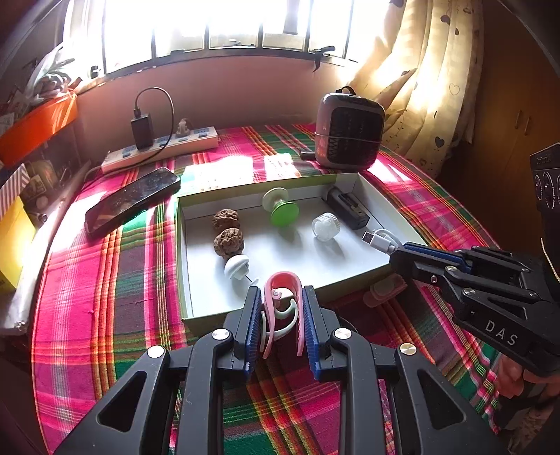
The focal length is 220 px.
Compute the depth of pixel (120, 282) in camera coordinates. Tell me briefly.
The camera's distance to pixel (120, 282) comes out to 17.7 cm.
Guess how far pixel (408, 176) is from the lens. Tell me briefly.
The camera sees pixel (408, 176) at a depth of 38.5 cm.
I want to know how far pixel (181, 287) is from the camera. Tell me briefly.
The distance from the camera to pixel (181, 287) is 15.2 cm.
